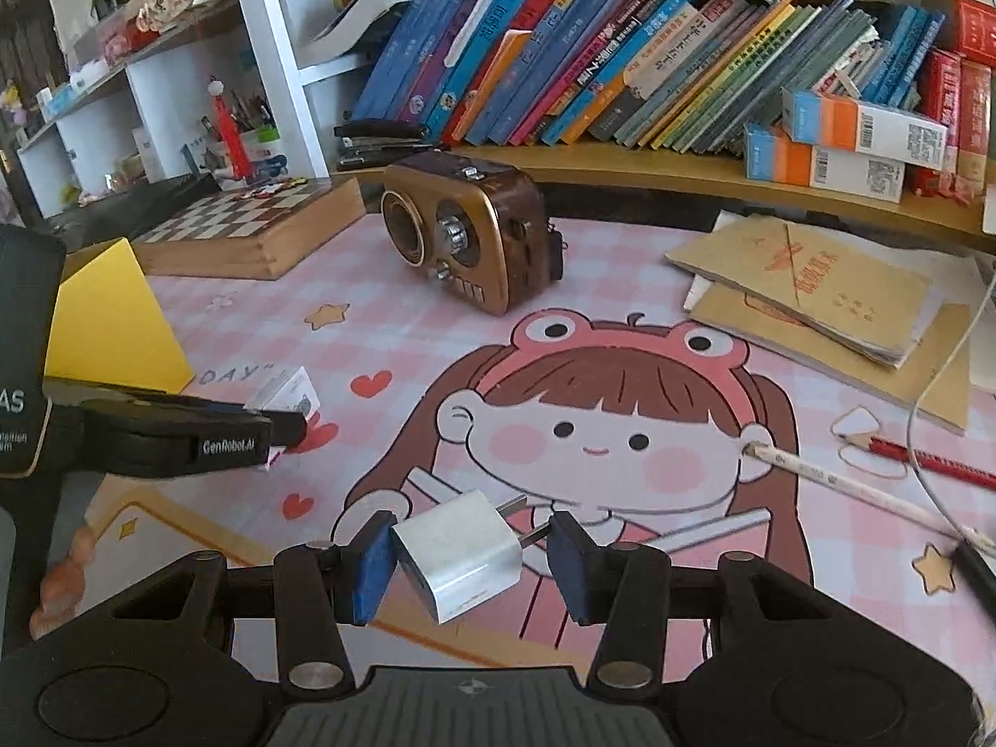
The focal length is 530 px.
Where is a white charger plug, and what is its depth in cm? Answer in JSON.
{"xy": [458, 556], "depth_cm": 12.6}
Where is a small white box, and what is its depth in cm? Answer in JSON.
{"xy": [288, 389], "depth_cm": 27.7}
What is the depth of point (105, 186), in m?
0.941
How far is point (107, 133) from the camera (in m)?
0.914
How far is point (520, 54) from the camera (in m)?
0.439
